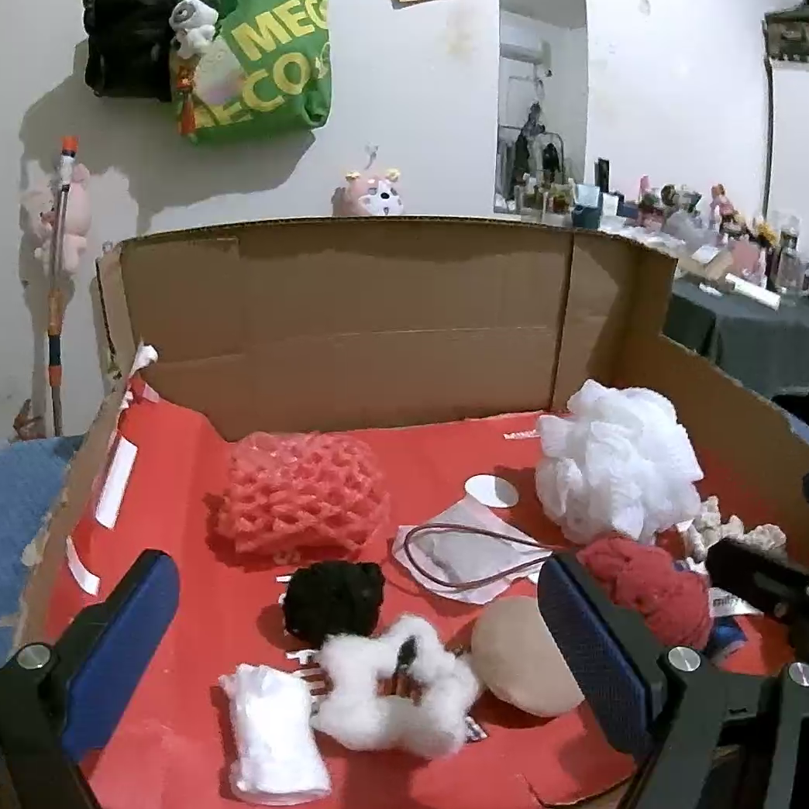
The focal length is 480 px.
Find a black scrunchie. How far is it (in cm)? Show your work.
Location: (332, 597)
Opposite edges: (283, 614), (384, 589)
Size in the image = sqrt((384 - 283)^2 + (614 - 589)^2) = 104 px
True size ≈ 3.9 cm
Distance = focal length * true size / size in the image = 480 * 3.9 / 104 = 18.0 cm
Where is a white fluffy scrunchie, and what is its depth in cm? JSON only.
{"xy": [394, 686], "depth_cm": 15.5}
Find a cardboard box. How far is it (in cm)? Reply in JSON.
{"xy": [359, 303], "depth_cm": 27.6}
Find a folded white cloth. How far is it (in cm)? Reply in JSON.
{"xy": [273, 734], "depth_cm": 12.3}
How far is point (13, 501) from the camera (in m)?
0.243
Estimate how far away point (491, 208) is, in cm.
113.1
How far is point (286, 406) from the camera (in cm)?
29.9
